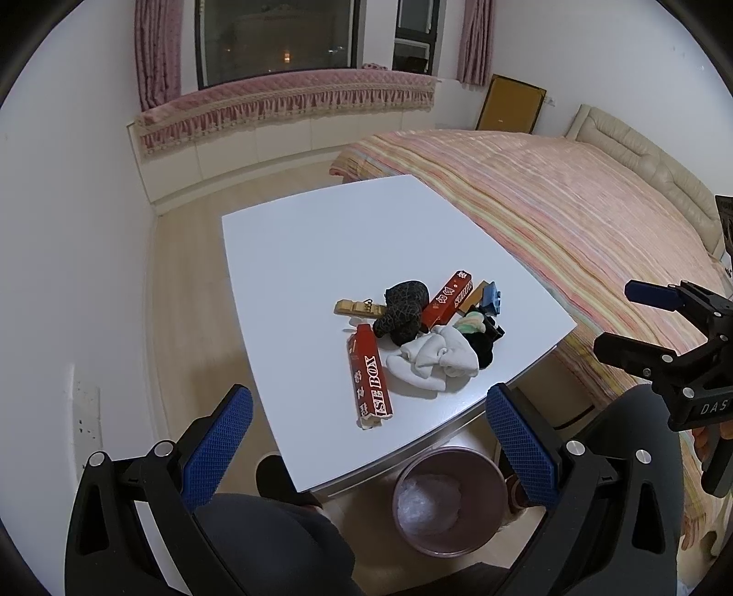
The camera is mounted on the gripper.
Operator: To get to the striped cover at [589, 228], what vertical direction in the photo does the white cloth at [441, 352] need to move in?
Robot: Up
Operator: in this photo, which way does the striped cover at [589, 228] have to slide to end up at the white cloth at [441, 352]: right or left?
Robot: Left
Operator: If the striped cover at [589, 228] were pushed to the white cloth at [441, 352], would it move closer to the viewer or farther from the viewer?
Robot: Closer
Operator: Does the white cloth at [441, 352] exceed the width that fits between gripper fingers opened to 40 millimeters?
Robot: Yes
